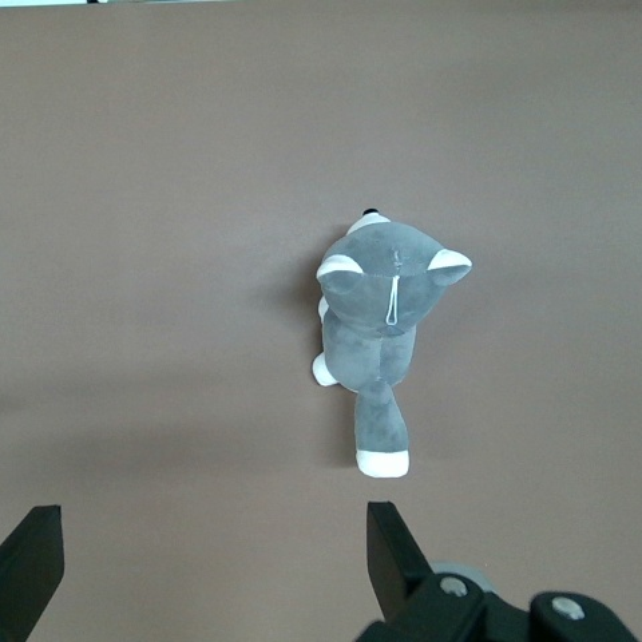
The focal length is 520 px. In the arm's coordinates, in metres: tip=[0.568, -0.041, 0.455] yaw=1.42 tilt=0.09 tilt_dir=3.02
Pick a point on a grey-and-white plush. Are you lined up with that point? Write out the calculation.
Grey-and-white plush: at (384, 274)
Spot straight below the gripper: (237, 362)
Gap right in the image ≈ 0.135 m
Gap up in the image ≈ 0.093 m
Image right, in the arm's axes = (cos(yaw), sin(yaw)) = (cos(1.42), sin(1.42)) = (0.150, 0.989)
Image up, in the arm's axes = (-sin(yaw), cos(yaw)) = (-0.989, 0.150)
Move = gap right · image right + gap up · image up = 0.135 · (0.150, 0.989) + 0.093 · (-0.989, 0.150) = (-0.072, 0.147) m
New position = tip + move = (0.568, -0.041) + (-0.072, 0.147) = (0.496, 0.106) m
Length of the move = √((-0.072)² + 0.147²) = 0.164 m
Lined up (within 0.02 m)? 0.164 ≥ 0.02, so no
